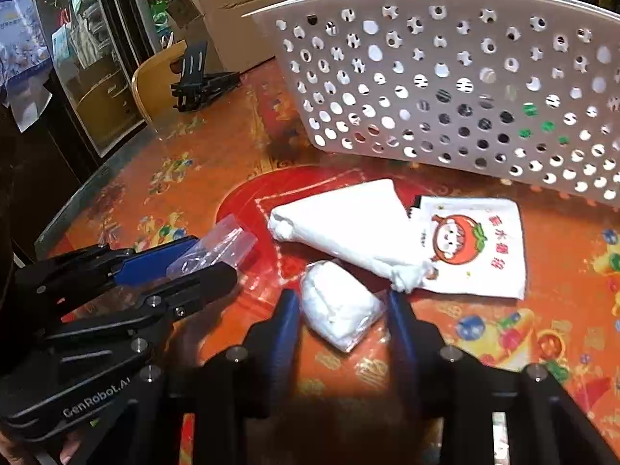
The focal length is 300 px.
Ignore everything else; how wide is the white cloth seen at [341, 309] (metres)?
0.04
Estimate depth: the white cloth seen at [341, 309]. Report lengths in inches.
5
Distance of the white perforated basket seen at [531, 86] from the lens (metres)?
0.11
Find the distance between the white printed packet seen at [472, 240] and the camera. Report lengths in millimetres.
141
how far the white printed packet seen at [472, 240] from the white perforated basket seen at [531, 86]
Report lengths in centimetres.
8
